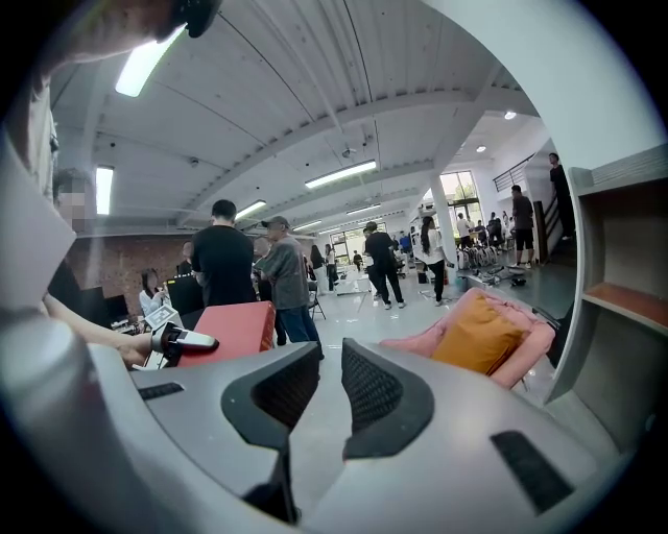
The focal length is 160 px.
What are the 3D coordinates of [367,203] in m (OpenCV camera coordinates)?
(1.102, -1.953, 4.707)

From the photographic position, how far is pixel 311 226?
5.370m

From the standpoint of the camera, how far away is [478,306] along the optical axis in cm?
59.2

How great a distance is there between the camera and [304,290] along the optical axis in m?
1.501

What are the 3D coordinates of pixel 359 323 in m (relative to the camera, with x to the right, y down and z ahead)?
(0.463, 1.002, 2.619)

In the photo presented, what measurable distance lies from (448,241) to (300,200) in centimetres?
387.2

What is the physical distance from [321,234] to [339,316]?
3.192m

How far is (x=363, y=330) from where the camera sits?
2.367 metres

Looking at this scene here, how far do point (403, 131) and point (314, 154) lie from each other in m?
1.464

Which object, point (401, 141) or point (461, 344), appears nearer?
point (461, 344)

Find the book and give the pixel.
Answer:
(235, 325)

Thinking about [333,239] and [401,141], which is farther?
[333,239]

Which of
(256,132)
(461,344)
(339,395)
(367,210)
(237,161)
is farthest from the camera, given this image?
(367,210)

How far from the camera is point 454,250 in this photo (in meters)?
3.214

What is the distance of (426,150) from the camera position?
7.883 ft

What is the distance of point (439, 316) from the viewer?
6.974ft

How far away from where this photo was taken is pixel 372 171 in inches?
127.13

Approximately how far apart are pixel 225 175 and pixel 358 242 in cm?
401.2
